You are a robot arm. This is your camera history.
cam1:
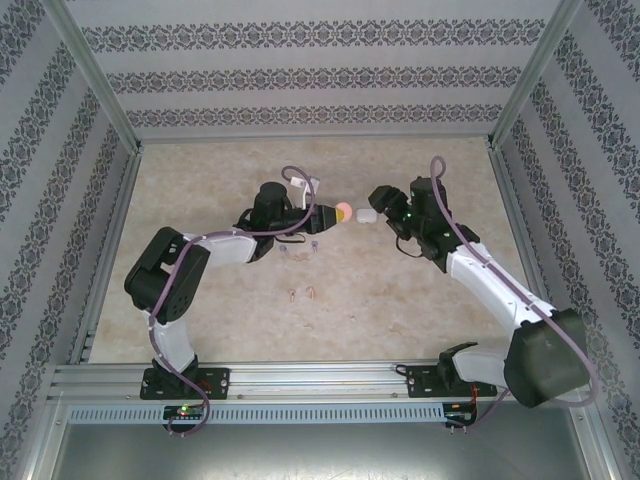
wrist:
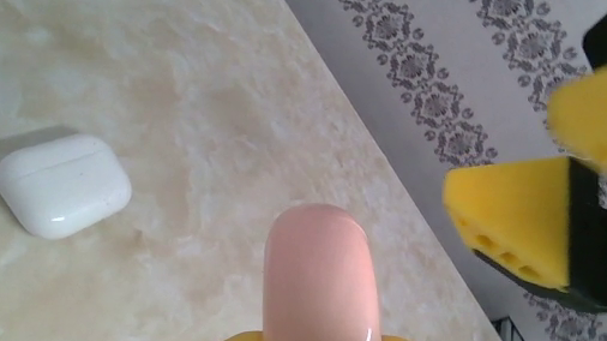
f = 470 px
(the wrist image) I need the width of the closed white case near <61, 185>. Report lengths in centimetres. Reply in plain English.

For the closed white case near <61, 185>, the width is 5.5 cm.

